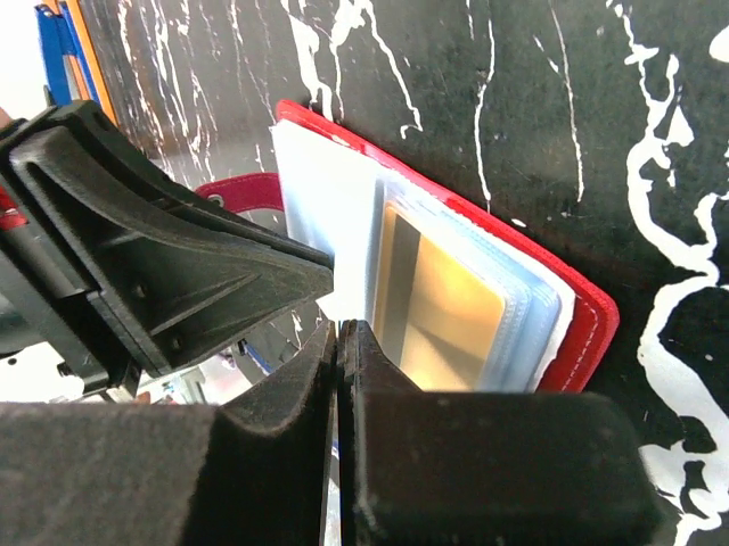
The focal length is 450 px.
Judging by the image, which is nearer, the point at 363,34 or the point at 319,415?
the point at 319,415

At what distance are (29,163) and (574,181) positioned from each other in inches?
5.87

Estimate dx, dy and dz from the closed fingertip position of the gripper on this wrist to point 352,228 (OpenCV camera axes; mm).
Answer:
(3, -35, 21)

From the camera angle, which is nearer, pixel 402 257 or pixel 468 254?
pixel 468 254

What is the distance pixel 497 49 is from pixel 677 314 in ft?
0.24

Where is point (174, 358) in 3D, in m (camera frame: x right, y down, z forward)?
(-0.079, 0.034, 0.185)

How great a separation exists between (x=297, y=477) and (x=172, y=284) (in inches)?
5.27

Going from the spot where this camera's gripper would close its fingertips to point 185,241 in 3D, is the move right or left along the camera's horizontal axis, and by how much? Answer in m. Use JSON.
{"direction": "left", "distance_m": 0.057}

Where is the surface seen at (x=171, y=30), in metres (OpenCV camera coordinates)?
(-0.127, -0.162, 0.290)

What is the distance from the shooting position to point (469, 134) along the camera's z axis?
0.12 meters

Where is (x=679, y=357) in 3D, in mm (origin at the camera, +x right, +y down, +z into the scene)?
(69, 18, 98)

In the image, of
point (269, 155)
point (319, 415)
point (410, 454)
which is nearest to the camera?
point (410, 454)

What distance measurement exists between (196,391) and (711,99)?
1.03m

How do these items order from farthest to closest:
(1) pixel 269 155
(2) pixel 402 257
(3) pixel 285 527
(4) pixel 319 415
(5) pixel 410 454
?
(1) pixel 269 155 > (2) pixel 402 257 > (4) pixel 319 415 > (3) pixel 285 527 > (5) pixel 410 454

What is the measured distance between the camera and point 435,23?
11.9 centimetres

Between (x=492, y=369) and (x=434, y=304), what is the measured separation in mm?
28

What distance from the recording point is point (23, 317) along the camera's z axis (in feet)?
0.52

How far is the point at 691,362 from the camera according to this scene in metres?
0.10

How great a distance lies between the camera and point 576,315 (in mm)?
107

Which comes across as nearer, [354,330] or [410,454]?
[410,454]

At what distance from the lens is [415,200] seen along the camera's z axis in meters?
0.14

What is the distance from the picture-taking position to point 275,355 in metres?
0.37

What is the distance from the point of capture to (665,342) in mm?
99

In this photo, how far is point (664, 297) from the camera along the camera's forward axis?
0.315ft

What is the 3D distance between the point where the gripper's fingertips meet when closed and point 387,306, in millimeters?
33

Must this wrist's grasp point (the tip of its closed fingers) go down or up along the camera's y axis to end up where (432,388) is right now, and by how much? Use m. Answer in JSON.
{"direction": "down", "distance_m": 0.028}

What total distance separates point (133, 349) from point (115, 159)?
7.2 centimetres
